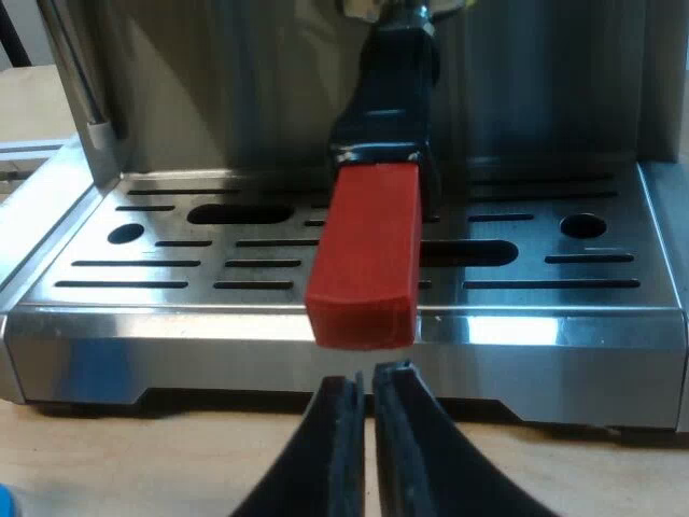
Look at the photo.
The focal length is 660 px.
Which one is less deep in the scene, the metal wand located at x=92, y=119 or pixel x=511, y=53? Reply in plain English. Of pixel x=511, y=53 and the metal wand located at x=92, y=119, the one nearer the lens is pixel x=511, y=53.
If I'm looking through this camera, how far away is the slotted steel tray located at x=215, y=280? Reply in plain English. In camera coordinates, the slotted steel tray located at x=215, y=280 has a depth of 295 millimeters.
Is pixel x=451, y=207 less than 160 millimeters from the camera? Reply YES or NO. NO.
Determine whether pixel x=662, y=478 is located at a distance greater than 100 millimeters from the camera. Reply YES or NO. YES.
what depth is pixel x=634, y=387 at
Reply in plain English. The z-distance from the camera to pixel x=634, y=387 is 241 millimeters.
